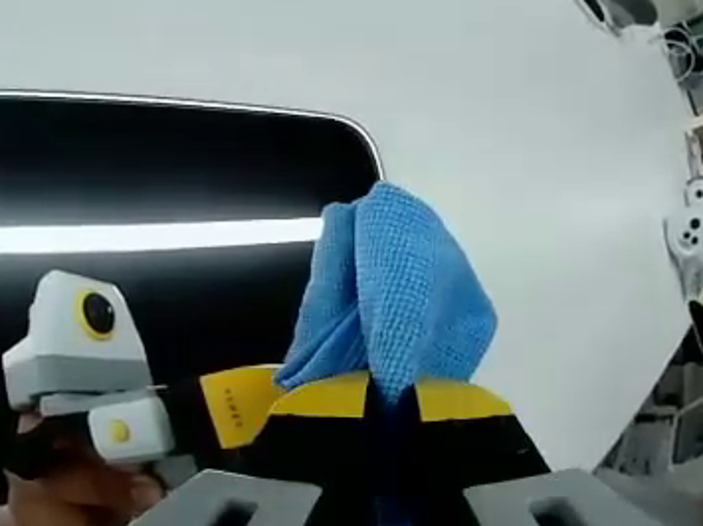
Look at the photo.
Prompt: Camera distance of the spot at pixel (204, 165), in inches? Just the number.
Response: 4.8

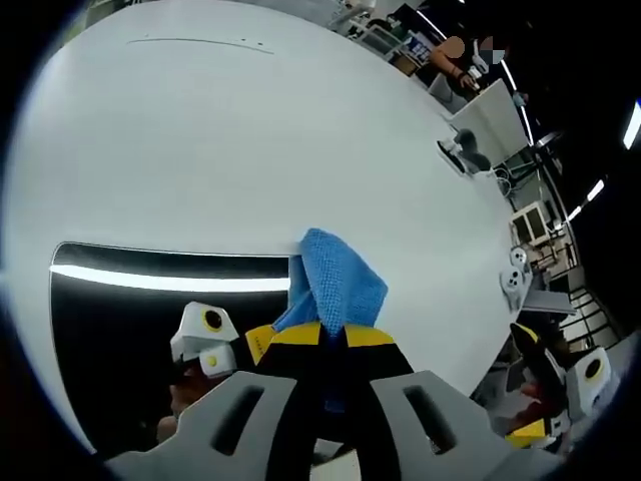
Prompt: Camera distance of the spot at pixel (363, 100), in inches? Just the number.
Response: 12.9

